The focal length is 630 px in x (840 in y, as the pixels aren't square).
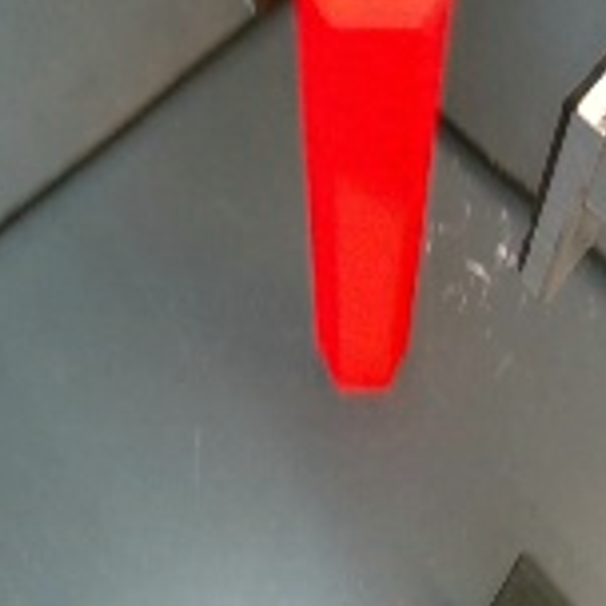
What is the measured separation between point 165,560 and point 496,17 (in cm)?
23.9

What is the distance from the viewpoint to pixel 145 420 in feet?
0.90

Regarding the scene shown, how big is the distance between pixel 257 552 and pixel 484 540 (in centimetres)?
8.8

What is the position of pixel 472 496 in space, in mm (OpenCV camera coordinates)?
(68, 58, 250)

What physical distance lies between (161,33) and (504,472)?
0.789 feet

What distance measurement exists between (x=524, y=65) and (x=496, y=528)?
0.16 meters

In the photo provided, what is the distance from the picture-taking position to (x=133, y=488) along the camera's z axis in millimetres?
263

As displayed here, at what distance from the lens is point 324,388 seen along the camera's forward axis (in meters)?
0.27

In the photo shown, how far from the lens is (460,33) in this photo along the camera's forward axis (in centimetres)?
31.2

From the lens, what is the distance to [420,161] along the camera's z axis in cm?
17.4

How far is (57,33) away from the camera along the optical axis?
0.31 m

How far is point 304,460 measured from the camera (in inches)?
10.29

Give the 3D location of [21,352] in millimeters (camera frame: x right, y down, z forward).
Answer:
(-124, 16, 290)

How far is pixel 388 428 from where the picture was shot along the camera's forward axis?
10.39 inches

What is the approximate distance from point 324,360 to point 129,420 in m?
0.08

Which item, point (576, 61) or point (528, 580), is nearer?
point (528, 580)

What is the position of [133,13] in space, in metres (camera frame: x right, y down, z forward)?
(-0.089, -0.114, 0.328)

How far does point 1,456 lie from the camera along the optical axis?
0.27 metres

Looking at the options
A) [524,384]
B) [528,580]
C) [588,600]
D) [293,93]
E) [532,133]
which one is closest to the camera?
[528,580]

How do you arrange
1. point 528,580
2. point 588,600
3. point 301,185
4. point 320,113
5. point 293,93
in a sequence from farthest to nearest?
1. point 293,93
2. point 301,185
3. point 588,600
4. point 528,580
5. point 320,113

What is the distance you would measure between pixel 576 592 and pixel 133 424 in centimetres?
18.3

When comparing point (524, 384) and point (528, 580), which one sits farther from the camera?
point (524, 384)

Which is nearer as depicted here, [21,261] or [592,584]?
[592,584]
